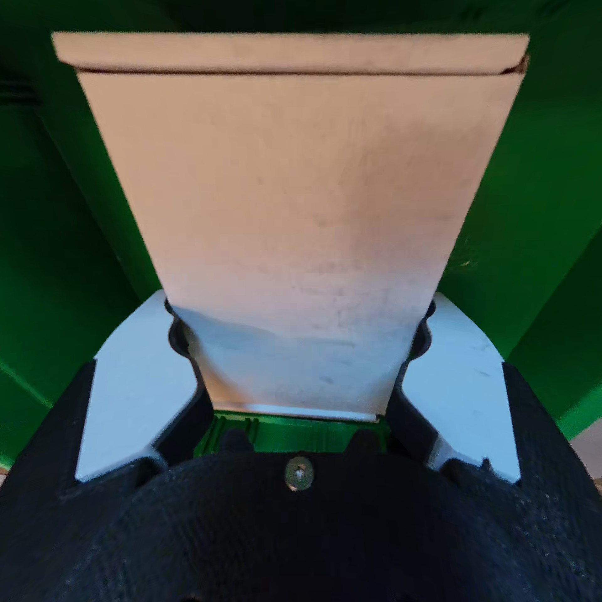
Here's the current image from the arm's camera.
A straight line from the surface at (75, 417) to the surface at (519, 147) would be 18 cm long.
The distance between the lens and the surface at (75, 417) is 6 cm.
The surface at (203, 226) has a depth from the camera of 8 cm.
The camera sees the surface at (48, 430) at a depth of 6 cm.
